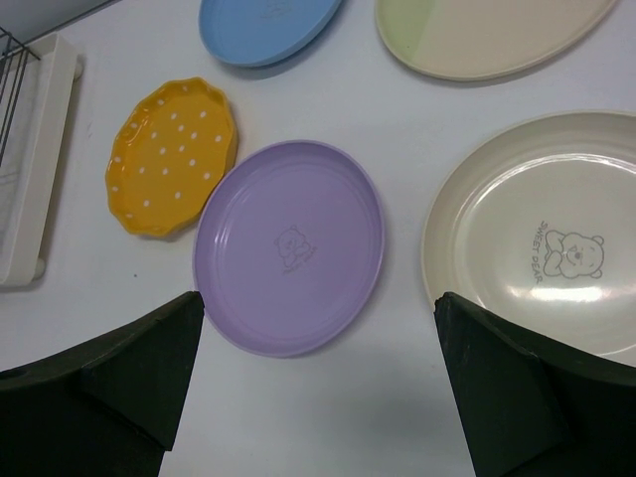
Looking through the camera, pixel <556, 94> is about 30.3 cm away.
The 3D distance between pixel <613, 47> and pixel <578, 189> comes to 11.8 cm.
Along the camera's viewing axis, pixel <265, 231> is 38.3 cm out.
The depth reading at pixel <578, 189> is 27.6 cm.
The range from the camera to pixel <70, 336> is 48.1 cm.
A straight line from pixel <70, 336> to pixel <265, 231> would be 30.5 cm long.
